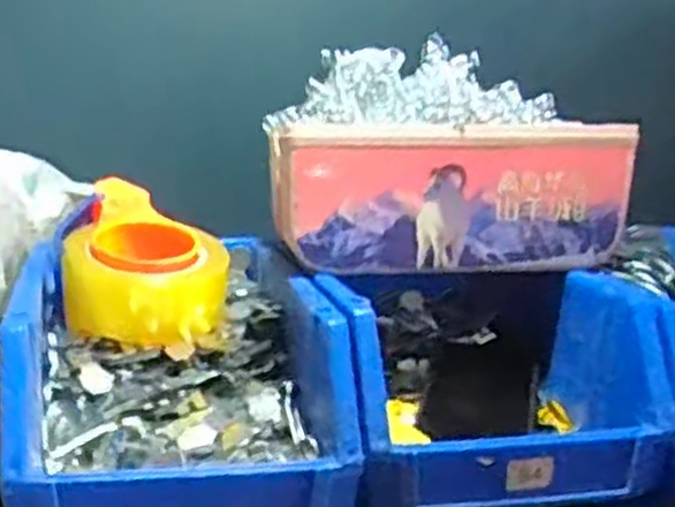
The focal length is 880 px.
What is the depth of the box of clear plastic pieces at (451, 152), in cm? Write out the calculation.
Edges: (268, 157), (637, 150)
Actual span: about 27.0 cm
Apparent span = sqrt((637 - 268)^2 + (157 - 150)^2) = 369 px
Depth = focal length * actual span / apparent span = 880 * 27.0 / 369 = 64.4 cm
